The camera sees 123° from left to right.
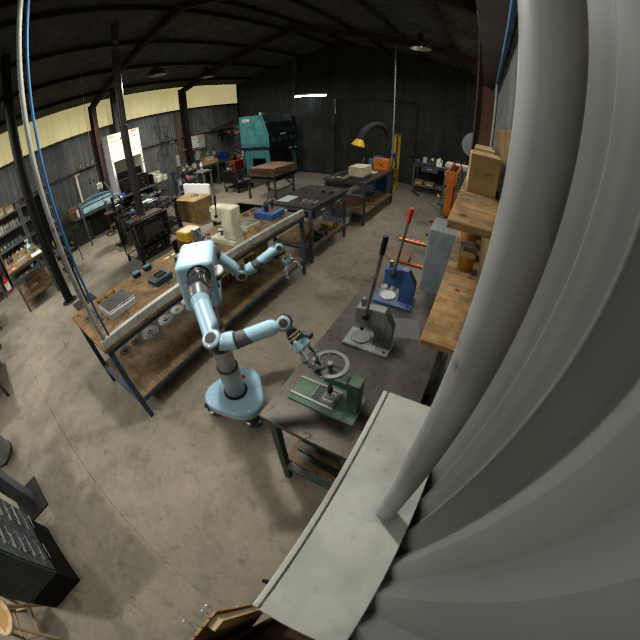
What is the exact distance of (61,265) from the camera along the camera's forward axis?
16.673ft

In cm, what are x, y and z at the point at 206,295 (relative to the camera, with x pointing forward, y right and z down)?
(131.9, -52.9, -11.4)

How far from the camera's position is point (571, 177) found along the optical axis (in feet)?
0.339

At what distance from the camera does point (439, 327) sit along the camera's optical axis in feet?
2.494

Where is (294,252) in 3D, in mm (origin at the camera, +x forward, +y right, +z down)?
(4705, -410, -1086)

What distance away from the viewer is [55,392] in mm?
2426

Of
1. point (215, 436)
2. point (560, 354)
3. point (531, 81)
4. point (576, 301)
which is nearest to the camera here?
point (531, 81)

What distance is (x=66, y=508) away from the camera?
149.5 centimetres

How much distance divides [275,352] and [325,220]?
3088mm

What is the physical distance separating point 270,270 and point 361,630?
371.4 cm

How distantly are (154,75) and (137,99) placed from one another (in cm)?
276.8

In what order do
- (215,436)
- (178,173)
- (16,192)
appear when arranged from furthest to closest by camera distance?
(178,173), (16,192), (215,436)

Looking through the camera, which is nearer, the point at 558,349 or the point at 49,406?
the point at 558,349

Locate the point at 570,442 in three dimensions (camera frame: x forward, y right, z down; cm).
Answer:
(13.6, 16.5, 8.1)

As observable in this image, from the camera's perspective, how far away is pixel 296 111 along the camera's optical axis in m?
8.529

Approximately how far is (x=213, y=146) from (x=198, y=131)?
93.0cm

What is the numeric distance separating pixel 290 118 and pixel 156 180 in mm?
4865

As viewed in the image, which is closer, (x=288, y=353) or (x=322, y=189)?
(x=288, y=353)

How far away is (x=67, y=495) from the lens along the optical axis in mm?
1589

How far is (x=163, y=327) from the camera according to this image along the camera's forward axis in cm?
291.1

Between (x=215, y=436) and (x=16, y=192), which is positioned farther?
(x=16, y=192)

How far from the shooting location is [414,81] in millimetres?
6297

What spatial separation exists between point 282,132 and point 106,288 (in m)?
7.239
